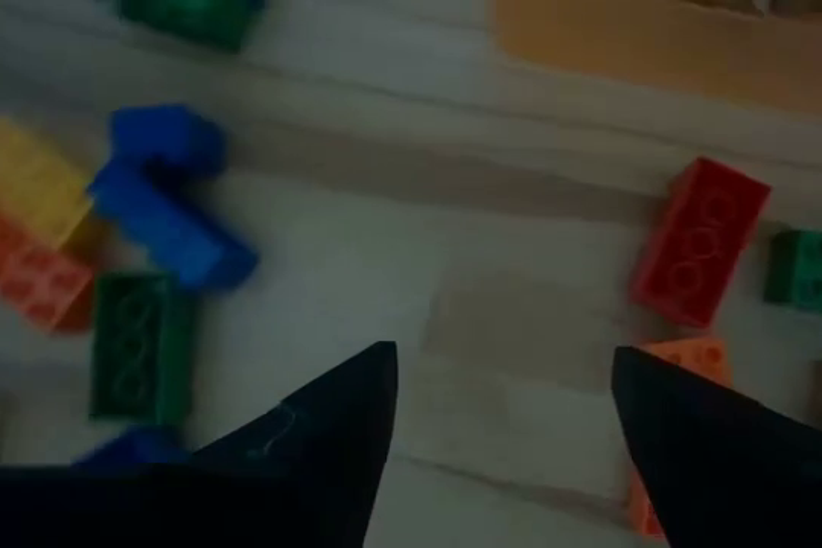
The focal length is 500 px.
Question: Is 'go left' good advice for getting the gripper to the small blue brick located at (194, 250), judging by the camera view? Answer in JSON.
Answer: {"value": "yes"}

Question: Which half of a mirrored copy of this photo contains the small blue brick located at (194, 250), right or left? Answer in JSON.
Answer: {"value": "right"}

